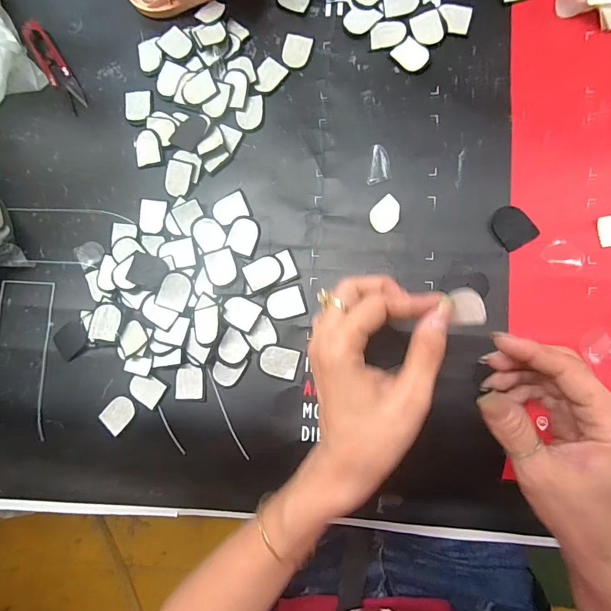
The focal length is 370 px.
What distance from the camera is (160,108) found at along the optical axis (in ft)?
1.128

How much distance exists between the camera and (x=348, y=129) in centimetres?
32.4

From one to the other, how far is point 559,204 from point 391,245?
135 millimetres

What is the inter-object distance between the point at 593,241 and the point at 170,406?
14.54 inches

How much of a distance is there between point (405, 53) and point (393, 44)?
1.4 cm

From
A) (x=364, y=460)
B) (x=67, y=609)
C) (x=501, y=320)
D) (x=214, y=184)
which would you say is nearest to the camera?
(x=364, y=460)

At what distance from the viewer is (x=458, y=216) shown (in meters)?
0.308

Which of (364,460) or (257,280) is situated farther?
(257,280)

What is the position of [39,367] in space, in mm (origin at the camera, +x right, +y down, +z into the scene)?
(-241, 56, 339)

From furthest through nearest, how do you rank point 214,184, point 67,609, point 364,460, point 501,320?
point 67,609 → point 214,184 → point 501,320 → point 364,460

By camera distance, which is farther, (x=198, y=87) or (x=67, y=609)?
(x=67, y=609)

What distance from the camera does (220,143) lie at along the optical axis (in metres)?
0.331

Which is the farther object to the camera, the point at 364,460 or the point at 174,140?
the point at 174,140

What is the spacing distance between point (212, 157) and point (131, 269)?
0.121m

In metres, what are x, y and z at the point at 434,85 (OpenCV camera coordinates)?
(0.110, -0.187, 0.318)

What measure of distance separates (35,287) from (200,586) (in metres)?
0.287

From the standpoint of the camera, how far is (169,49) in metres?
0.344

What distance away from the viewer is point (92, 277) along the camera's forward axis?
33.7 cm

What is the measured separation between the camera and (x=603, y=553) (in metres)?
0.201

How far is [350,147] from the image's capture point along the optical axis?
0.323m

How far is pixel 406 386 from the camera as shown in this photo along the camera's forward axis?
0.208 metres

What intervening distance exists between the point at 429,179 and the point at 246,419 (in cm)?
25.4

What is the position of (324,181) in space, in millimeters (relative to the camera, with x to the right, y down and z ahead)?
(16, -107, 323)
